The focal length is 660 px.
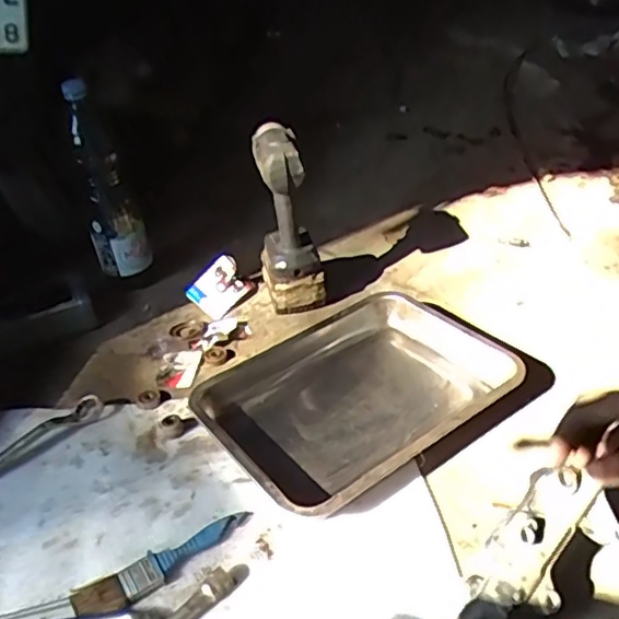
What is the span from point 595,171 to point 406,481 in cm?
84.5

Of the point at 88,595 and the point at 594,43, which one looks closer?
the point at 88,595

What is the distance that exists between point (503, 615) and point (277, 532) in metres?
0.243

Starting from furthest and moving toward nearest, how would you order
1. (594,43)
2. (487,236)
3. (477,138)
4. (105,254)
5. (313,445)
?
1. (594,43)
2. (477,138)
3. (487,236)
4. (105,254)
5. (313,445)

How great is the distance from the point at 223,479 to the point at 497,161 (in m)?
0.880

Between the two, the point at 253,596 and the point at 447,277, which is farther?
the point at 447,277

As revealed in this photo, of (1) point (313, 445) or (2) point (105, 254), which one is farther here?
(2) point (105, 254)

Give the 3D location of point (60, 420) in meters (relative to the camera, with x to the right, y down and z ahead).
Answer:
(-0.313, 0.140, 0.824)

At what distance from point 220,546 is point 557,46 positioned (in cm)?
148.4

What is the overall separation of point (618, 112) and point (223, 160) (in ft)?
2.764

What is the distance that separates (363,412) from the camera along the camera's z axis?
794 mm

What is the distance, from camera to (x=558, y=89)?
1.502 meters

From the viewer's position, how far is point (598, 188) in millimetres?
1213

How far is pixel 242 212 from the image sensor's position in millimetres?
1407

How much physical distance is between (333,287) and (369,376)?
17.6 centimetres

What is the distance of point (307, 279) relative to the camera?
3.115 ft

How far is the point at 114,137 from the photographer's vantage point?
0.910m

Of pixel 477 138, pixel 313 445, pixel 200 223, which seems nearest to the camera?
pixel 313 445

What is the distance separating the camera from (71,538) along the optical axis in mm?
689

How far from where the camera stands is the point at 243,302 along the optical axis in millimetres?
1022

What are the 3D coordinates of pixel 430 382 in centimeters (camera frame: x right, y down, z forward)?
(15.2, 9.1, 82.3)

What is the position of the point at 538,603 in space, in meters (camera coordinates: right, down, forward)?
(0.189, 0.242, 0.540)

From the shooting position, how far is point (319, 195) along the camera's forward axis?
1262mm
